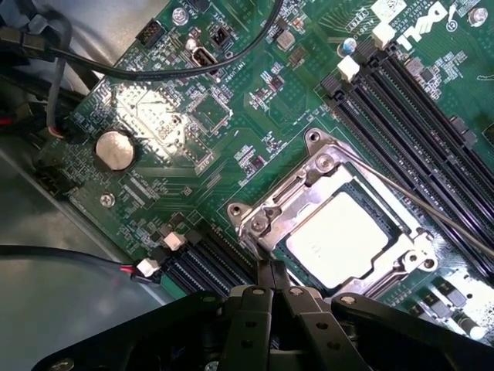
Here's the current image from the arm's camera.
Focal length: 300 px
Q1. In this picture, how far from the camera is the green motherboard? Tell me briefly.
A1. About 15.5 cm.

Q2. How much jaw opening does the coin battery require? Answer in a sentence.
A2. I'd put it at 2.2 cm.

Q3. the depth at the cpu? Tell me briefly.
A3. Roughly 15.6 cm.

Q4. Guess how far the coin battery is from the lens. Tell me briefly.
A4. Roughly 15.5 cm.

